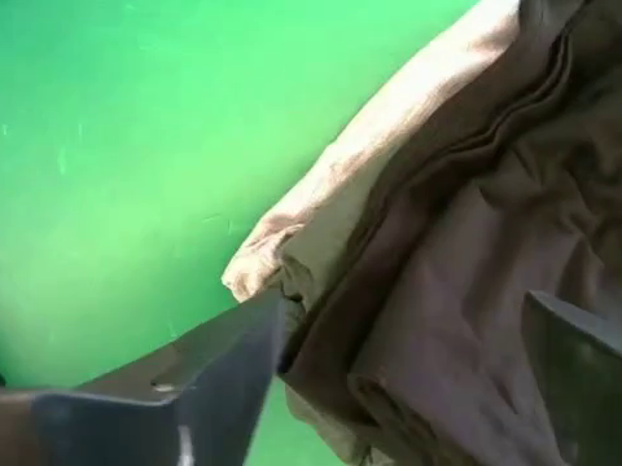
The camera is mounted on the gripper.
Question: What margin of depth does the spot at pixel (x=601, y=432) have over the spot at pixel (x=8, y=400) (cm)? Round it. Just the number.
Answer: 3

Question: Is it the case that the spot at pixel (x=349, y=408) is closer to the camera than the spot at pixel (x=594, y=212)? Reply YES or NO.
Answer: YES

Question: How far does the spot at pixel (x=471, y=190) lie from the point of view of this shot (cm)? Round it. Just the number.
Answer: 21

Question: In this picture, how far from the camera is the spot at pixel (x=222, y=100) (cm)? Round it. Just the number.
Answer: 23

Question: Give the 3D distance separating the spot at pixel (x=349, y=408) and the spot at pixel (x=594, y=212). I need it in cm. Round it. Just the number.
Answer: 18

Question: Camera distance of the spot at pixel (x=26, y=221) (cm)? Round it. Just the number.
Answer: 21

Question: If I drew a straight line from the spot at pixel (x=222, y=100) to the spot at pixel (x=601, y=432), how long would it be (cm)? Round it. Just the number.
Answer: 22

